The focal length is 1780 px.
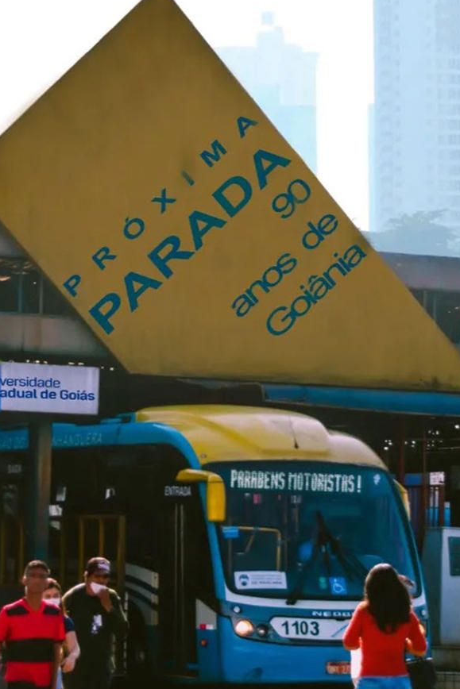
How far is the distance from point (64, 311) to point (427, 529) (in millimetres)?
7070

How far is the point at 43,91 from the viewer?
28217 millimetres

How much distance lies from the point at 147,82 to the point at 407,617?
62.2 feet

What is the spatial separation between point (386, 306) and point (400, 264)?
923 mm

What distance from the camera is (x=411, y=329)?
30.7 metres

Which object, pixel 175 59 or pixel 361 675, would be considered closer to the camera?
pixel 361 675

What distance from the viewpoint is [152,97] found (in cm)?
2879

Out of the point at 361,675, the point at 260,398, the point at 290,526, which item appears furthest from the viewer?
the point at 260,398

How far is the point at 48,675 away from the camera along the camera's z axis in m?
11.6

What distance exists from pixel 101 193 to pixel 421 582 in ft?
33.7

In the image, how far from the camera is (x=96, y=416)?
25417 millimetres

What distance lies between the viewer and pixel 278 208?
97.0 feet

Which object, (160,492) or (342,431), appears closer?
(160,492)

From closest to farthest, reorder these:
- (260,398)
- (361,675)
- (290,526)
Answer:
(361,675) → (290,526) → (260,398)

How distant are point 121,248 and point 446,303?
21.5ft

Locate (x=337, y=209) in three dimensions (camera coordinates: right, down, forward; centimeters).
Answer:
(181, -228, 3010)

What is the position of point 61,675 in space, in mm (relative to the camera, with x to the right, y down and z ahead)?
(-1277, 2514, 13450)

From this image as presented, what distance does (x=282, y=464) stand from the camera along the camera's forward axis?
20.2 meters

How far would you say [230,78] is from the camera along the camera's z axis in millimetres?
29333

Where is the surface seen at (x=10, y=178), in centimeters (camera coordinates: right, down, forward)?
(-339, -256, 2749)

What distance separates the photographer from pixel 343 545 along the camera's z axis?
780 inches

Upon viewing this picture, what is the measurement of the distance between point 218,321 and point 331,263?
2.43m

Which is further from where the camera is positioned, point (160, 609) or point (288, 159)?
point (288, 159)
